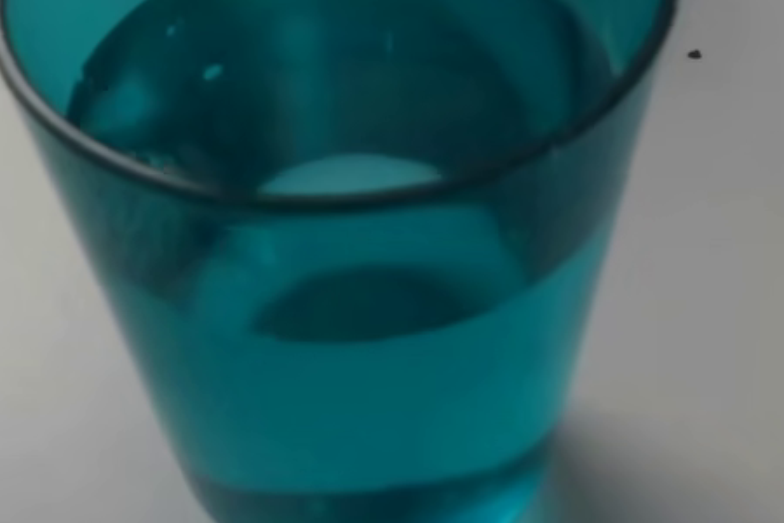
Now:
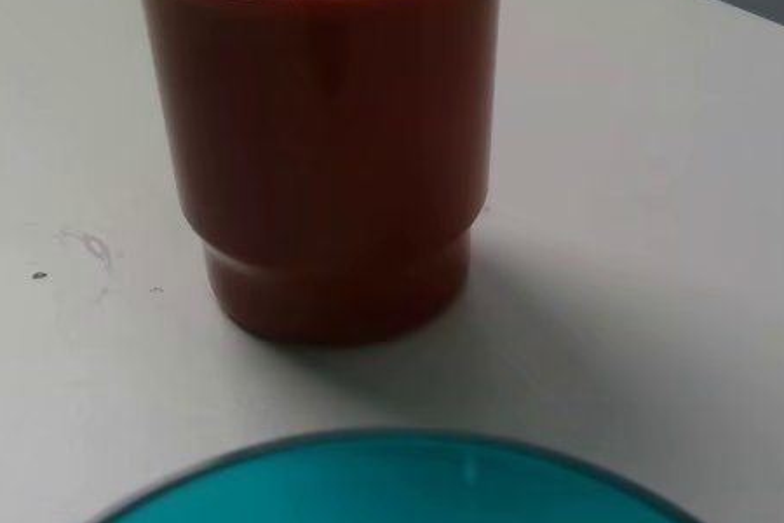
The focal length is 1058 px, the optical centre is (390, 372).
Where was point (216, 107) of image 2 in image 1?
out of view
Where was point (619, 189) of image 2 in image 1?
out of view
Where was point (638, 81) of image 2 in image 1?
out of view
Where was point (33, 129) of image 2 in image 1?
out of view
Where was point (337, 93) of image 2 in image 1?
out of view
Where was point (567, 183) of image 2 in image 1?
out of view
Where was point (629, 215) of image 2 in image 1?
out of view
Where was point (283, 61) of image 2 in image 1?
out of view
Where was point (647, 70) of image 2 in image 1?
out of view
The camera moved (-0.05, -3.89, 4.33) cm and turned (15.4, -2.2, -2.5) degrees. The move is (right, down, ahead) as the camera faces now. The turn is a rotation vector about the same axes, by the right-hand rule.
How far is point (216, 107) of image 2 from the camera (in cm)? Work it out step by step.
In image 1: out of view, so can't triangulate
Depth by eye ≈ 21.4 cm
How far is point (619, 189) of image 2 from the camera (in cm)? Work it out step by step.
In image 1: out of view, so can't triangulate
Depth by eye ≈ 31.4 cm
